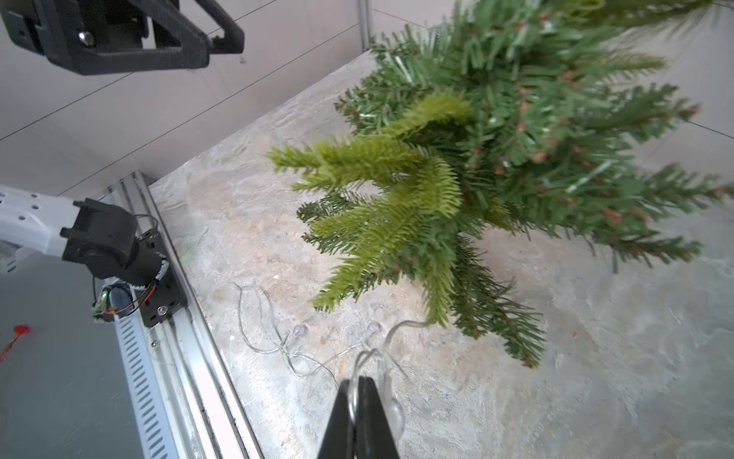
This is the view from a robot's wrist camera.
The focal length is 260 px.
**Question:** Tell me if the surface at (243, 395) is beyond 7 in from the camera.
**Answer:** yes

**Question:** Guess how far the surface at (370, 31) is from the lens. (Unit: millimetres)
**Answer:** 782 mm

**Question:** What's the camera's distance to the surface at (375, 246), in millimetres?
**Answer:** 138 mm

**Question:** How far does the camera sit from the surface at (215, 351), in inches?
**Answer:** 15.9 in

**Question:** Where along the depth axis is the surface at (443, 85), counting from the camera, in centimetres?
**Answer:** 14.5 cm

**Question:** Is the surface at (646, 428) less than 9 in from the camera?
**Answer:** no

